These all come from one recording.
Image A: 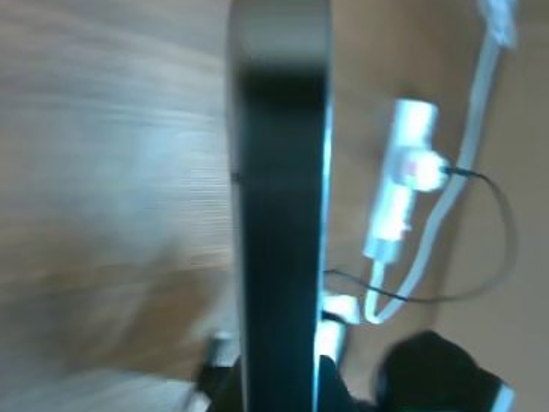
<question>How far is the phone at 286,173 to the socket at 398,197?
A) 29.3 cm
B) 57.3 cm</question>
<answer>B</answer>
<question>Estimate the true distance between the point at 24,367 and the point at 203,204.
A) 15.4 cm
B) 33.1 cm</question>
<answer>A</answer>
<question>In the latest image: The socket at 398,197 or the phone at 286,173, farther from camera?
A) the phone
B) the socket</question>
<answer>B</answer>
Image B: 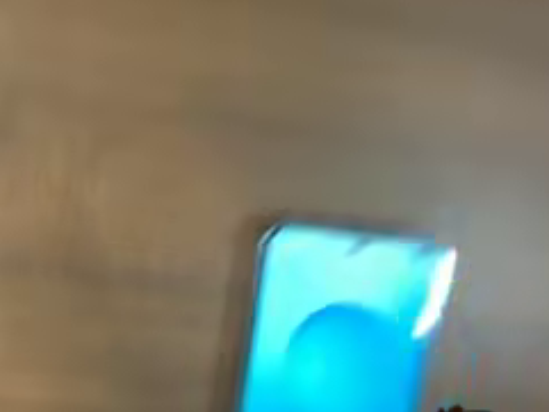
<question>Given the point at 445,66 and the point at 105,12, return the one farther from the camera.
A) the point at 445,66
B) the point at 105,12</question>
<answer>A</answer>
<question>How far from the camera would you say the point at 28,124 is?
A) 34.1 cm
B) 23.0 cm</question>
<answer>B</answer>
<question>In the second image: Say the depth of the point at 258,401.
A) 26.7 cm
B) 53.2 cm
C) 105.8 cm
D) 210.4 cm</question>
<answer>A</answer>
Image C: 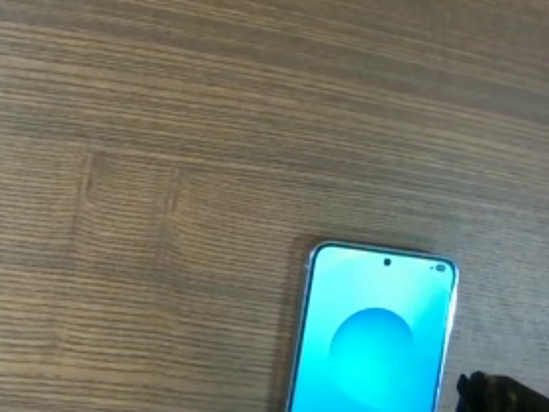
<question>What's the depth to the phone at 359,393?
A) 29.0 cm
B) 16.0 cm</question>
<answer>A</answer>
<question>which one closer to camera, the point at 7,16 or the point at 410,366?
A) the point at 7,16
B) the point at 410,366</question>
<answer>A</answer>
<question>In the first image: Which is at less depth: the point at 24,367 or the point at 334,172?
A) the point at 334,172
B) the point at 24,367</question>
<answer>B</answer>
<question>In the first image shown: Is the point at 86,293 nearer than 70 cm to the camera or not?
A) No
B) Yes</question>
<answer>B</answer>
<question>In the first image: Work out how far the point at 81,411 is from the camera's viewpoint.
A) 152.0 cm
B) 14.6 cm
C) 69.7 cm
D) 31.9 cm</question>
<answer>D</answer>
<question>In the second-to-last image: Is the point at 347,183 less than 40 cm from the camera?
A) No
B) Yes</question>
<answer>B</answer>
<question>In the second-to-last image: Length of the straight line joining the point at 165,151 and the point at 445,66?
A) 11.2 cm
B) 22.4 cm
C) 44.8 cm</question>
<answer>A</answer>
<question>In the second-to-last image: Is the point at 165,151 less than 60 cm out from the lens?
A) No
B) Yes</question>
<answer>B</answer>
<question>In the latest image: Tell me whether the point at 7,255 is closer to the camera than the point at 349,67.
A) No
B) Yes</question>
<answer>B</answer>
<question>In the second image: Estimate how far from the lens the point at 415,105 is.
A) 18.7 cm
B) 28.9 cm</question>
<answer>B</answer>
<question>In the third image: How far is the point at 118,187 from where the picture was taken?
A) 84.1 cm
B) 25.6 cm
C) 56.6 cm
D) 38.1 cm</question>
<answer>B</answer>
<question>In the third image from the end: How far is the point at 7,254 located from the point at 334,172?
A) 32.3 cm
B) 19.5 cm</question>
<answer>A</answer>
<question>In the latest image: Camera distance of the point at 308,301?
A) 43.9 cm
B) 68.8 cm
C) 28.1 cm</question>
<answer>C</answer>
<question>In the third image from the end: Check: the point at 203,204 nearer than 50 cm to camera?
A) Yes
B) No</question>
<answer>A</answer>
